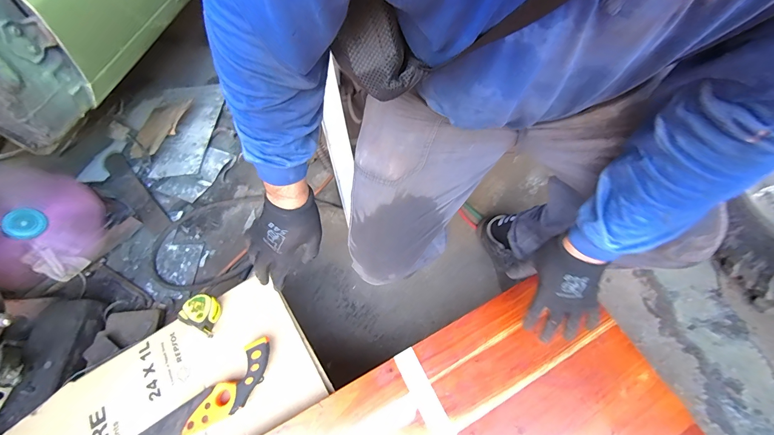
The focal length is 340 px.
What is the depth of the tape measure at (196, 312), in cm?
67.6
